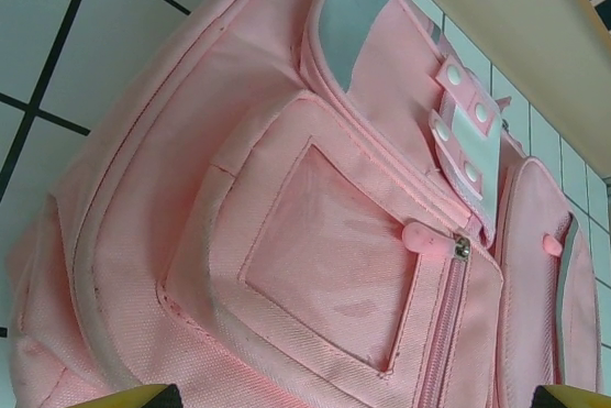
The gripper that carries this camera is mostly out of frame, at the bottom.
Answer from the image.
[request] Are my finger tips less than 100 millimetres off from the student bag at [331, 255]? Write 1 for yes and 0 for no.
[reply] 1
